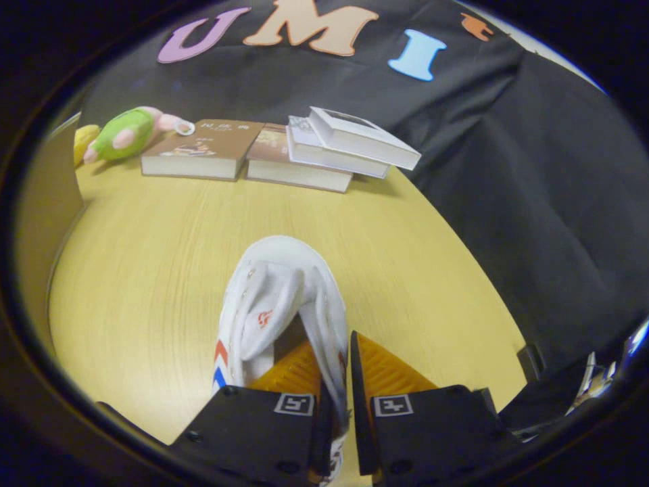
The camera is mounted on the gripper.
[request] Could you figure out which of the point at (357, 118) and the point at (410, 226) is farther away?
[reply] The farther one is the point at (357, 118).
[request] Estimate the extra distance from the camera to the point at (426, 153) compared with the point at (224, 134).
[reply] It's 416 mm deeper.
[request] Estimate depth: the point at (268, 155).
[reply] The point at (268, 155) sits about 315 mm away.
